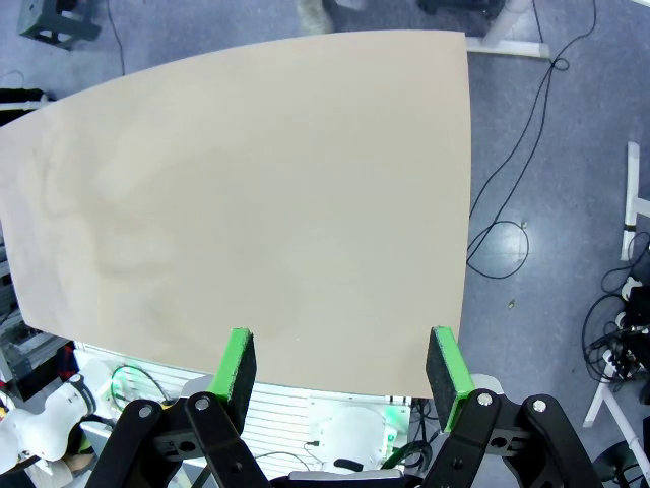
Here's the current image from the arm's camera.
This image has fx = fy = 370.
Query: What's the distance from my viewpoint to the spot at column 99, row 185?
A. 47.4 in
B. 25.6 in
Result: B
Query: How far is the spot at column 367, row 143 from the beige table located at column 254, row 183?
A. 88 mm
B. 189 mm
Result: B
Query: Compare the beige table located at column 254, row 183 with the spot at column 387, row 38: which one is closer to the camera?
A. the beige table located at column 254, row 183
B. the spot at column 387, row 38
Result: B
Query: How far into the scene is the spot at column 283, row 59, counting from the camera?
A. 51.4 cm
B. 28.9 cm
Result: A
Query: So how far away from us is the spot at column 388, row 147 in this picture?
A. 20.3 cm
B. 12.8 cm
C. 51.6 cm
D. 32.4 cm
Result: C
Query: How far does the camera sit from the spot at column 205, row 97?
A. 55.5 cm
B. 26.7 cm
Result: A
